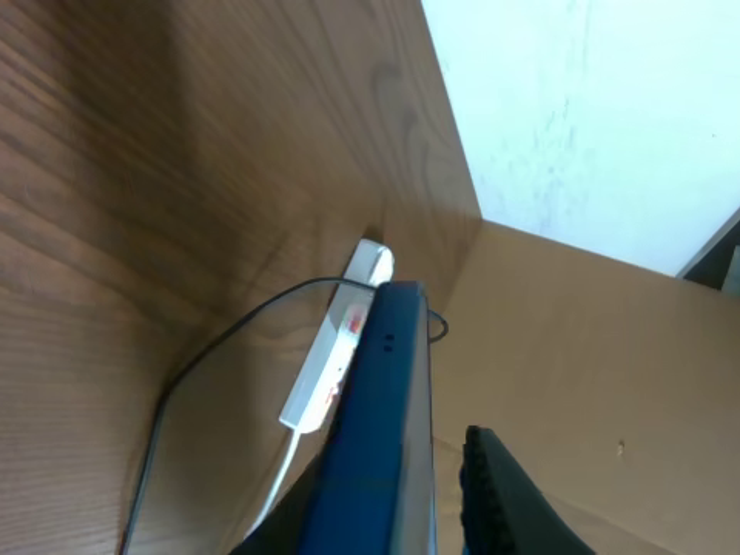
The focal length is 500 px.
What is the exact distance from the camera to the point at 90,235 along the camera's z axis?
0.263 m

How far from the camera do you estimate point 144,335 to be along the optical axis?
319 mm

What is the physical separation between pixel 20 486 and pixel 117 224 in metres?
0.147

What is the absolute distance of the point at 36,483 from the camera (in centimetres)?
28.9

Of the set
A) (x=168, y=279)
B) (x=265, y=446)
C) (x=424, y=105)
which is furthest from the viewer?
(x=424, y=105)

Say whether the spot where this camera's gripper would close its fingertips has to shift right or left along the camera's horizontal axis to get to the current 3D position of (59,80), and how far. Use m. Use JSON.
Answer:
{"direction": "left", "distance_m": 0.140}

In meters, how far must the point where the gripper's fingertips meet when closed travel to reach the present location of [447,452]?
0.807

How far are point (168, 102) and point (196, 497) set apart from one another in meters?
0.319

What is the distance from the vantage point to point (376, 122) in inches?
18.75

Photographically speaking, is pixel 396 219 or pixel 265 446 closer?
pixel 265 446

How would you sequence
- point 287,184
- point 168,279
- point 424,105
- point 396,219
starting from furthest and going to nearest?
point 396,219, point 424,105, point 287,184, point 168,279

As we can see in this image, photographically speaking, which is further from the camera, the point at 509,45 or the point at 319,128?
the point at 509,45

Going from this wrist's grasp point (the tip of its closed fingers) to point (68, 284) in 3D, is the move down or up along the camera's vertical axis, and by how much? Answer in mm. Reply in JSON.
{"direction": "up", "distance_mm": 30}

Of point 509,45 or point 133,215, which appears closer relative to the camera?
point 133,215

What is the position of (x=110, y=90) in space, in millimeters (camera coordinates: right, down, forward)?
(-120, -87, 245)

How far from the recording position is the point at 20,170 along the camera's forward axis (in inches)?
8.85

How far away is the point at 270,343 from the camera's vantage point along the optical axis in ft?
1.484

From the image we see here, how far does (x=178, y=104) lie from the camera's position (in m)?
0.280

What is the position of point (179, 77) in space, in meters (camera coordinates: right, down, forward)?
(-0.100, -0.106, 0.275)

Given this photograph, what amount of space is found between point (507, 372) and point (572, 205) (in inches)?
12.18

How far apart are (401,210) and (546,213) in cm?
32.1

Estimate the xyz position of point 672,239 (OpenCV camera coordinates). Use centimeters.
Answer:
(44.3, -5.5, 68.9)

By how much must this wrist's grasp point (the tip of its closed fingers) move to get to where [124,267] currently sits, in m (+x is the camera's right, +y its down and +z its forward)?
(-0.143, -0.039, 0.194)

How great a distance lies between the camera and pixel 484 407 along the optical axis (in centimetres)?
85.2

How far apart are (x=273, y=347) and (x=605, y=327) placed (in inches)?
23.93

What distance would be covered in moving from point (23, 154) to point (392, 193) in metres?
0.383

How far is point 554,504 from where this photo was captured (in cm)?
76.8
